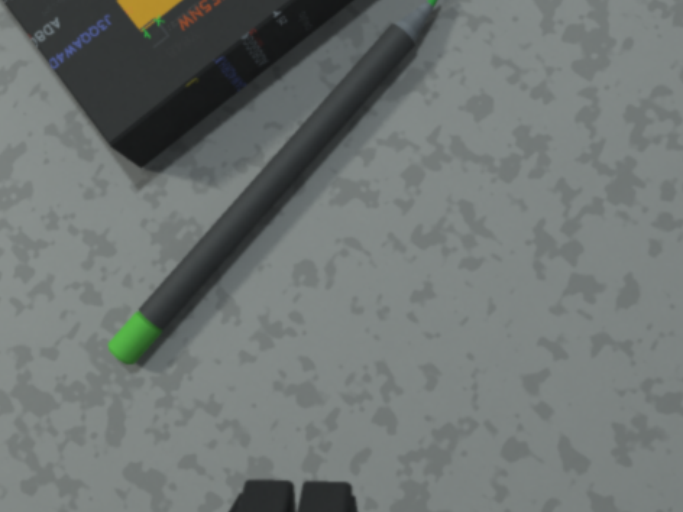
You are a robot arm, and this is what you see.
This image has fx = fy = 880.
[INFO] sensor-to-pen seen at [268, 187] distance: 242 mm
[INFO] measured distance pixel [434, 16] to the pen seen at [268, 187]: 69 mm
[INFO] depth to pixel [316, 74]: 255 mm
[INFO] distance from camera to pixel [96, 292]: 255 mm
[INFO] pixel [77, 168] distance to camera: 264 mm
[INFO] pixel [333, 459] depth estimate: 233 mm
